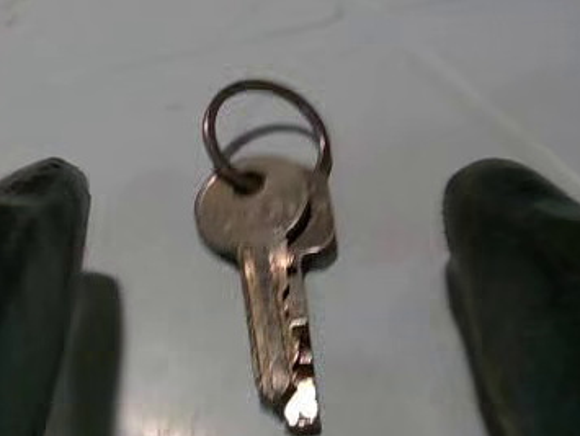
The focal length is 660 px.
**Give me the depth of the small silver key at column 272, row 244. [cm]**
11.5cm

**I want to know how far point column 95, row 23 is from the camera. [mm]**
165mm

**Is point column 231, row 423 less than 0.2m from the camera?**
yep

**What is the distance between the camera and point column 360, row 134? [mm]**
137mm

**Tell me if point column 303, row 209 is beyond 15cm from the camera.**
nope

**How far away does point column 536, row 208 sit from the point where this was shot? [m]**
0.085m

